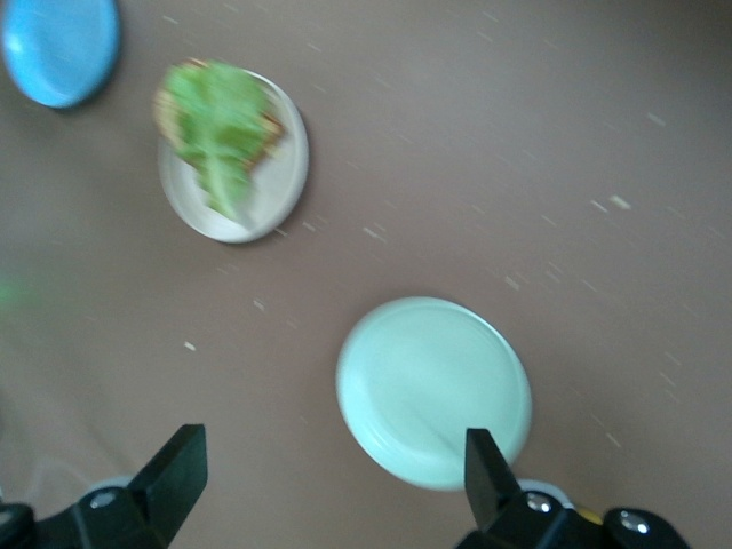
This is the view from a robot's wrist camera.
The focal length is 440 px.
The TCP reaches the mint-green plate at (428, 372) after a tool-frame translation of 3.1 inches right, 3.2 inches down and 12.1 inches forward.
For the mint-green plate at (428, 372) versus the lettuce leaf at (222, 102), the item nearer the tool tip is the mint-green plate.
